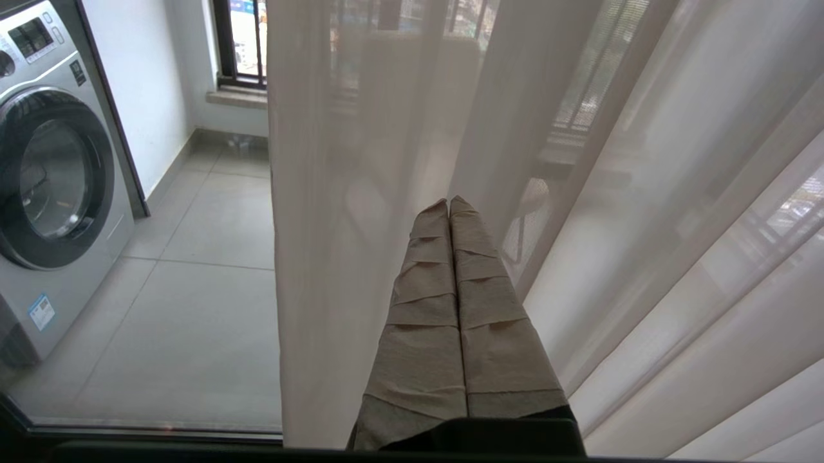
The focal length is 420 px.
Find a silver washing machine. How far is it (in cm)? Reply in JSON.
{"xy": [67, 222], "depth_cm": 117.6}
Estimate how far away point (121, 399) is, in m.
1.159
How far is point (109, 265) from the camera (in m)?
1.417
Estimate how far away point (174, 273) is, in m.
1.494
